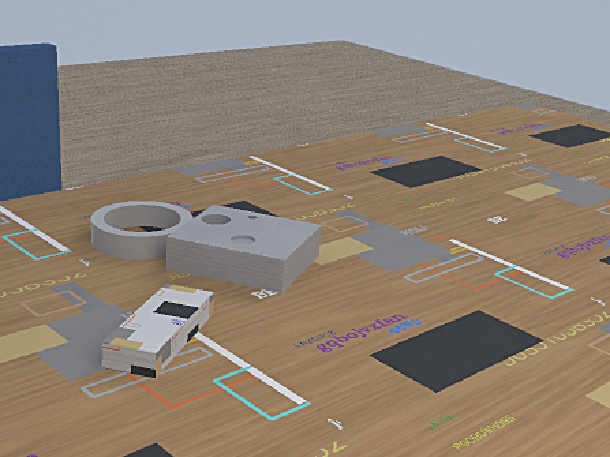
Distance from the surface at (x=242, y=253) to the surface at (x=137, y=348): 18.4 cm
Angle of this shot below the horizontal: 21 degrees
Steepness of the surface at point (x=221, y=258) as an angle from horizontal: 90 degrees
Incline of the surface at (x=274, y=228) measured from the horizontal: 0 degrees
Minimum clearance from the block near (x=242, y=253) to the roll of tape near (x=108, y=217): 0.5 cm
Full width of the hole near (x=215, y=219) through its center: 2.9 cm
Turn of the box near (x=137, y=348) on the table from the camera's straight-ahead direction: 16 degrees
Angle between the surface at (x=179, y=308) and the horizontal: 0 degrees
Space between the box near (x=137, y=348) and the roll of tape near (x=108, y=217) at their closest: 10.5 cm
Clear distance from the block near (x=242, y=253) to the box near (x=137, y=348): 6.8 cm
